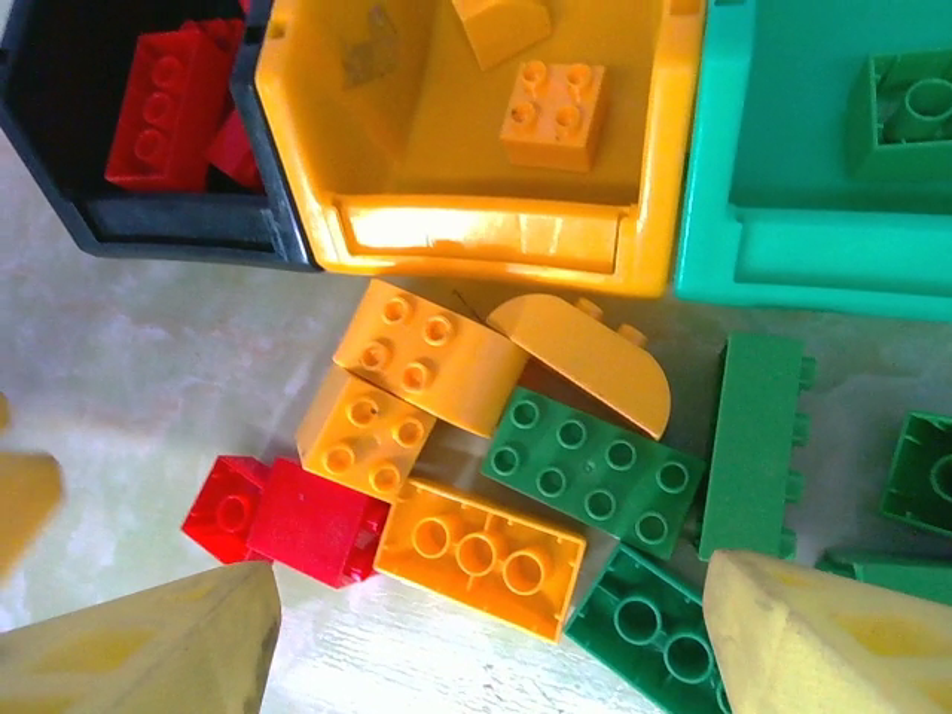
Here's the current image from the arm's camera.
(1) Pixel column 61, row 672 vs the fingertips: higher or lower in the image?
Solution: lower
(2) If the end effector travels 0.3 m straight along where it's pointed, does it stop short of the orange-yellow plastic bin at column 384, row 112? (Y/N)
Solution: N
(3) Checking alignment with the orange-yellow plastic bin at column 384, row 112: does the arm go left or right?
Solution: left
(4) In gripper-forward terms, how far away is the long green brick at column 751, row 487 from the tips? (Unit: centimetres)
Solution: 6 cm
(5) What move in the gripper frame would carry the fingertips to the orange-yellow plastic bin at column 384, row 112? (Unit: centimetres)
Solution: left: 4 cm, up: 7 cm, forward: 17 cm
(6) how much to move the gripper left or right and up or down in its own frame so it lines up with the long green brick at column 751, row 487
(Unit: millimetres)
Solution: right: 71 mm, down: 24 mm
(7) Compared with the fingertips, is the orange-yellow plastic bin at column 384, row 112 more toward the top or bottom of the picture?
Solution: top
